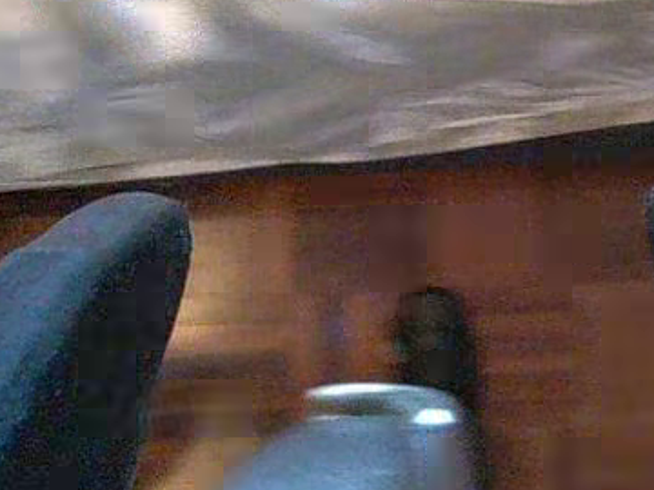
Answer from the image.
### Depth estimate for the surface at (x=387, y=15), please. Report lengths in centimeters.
Approx. 29.8 cm

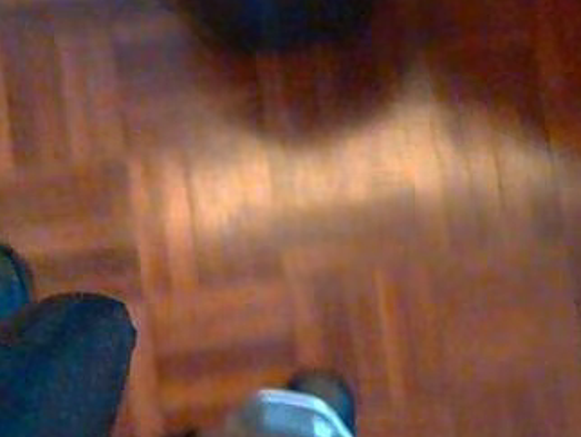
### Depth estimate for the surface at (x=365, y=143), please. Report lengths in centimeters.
Approx. 63.0 cm

